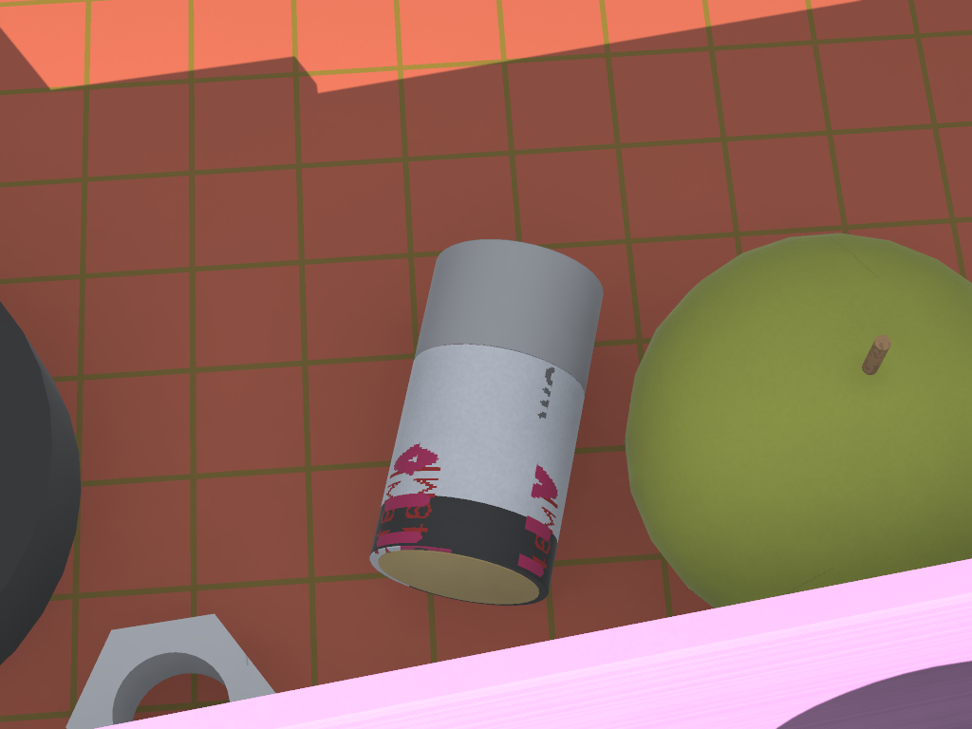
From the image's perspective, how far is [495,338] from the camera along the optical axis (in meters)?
0.318

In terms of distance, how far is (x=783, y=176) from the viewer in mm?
367

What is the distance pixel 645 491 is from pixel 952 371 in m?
0.055

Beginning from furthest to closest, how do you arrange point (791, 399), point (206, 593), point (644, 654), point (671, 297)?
point (671, 297)
point (206, 593)
point (791, 399)
point (644, 654)

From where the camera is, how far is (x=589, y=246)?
361 millimetres

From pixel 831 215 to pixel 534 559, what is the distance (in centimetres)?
10.6

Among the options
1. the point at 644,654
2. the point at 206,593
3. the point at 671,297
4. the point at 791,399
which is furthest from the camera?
the point at 671,297

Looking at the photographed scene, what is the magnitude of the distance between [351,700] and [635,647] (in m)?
0.034

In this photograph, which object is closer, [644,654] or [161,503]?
[644,654]

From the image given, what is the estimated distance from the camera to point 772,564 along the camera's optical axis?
282 mm

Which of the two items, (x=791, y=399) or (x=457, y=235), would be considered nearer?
(x=791, y=399)

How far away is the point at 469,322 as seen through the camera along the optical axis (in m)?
0.320

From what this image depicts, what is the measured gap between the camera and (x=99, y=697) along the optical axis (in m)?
0.309

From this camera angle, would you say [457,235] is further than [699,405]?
Yes

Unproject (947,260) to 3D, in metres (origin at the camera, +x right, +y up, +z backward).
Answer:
(0.095, 0.021, -0.359)

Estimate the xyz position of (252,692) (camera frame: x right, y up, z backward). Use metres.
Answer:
(-0.041, -0.058, -0.309)

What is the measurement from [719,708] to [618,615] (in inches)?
3.26

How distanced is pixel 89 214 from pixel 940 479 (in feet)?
0.604

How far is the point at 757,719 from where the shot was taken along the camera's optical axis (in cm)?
26.4

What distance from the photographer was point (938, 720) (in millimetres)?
302

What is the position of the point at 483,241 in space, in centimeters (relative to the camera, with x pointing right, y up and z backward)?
(0.0, 2.3, -32.7)

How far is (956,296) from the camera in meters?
0.289

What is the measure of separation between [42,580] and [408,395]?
7.6cm
